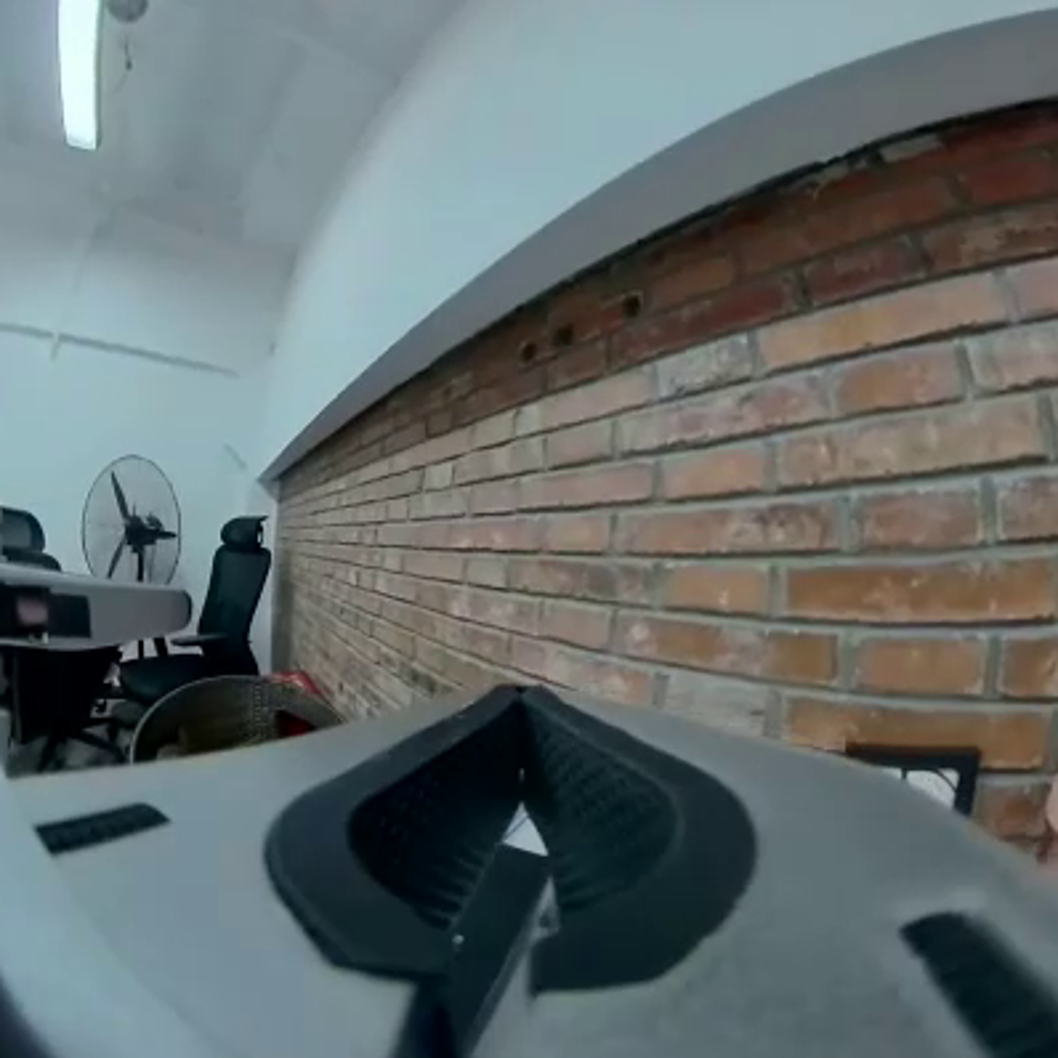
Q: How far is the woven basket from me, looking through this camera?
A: 773 mm
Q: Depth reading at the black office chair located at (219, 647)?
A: 1356 mm
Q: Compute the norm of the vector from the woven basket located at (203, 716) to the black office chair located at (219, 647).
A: 732 mm
